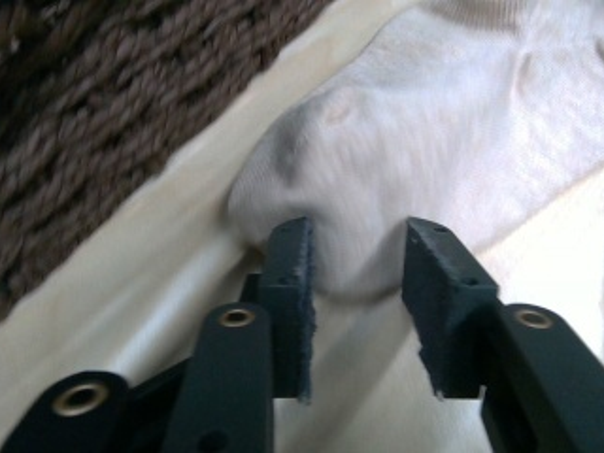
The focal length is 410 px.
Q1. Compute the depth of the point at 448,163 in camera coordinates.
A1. 10.0 cm

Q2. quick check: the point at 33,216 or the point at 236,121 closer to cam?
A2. The point at 33,216

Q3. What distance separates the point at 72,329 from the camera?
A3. 11.5 cm

